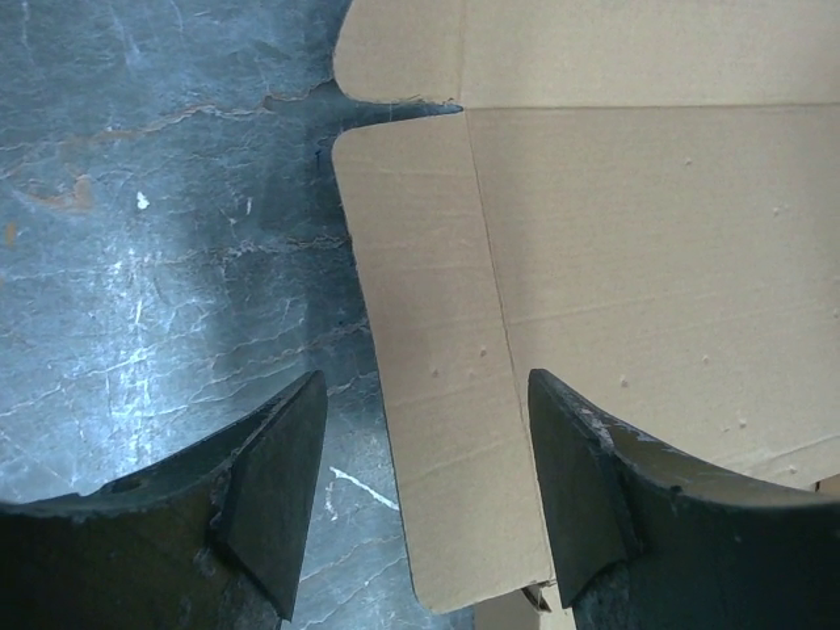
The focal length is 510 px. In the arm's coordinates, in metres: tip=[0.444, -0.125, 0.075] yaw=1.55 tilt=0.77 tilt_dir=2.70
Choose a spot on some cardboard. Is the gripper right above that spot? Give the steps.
Cardboard: at (620, 222)
Spot straight below the gripper: (399, 363)
Error right in the picture ≈ 0.106 m
Error up in the picture ≈ 0.043 m
Picture right, in the arm's axes = (cos(yaw), sin(yaw)) = (cos(1.55), sin(1.55)) = (0.021, 1.000)
Picture up, in the arm's axes = (-sin(yaw), cos(yaw)) = (-1.000, 0.021)
Move = error right · picture right + error up · picture up = 0.106 · (0.021, 1.000) + 0.043 · (-1.000, 0.021) = (-0.041, 0.107) m
New position = tip + move = (0.444, -0.125) + (-0.041, 0.107) = (0.403, -0.018) m
Length of the move = √((-0.041)² + 0.107²) = 0.115 m
Lined up (within 0.02 m)? 0.115 ≥ 0.02, so no
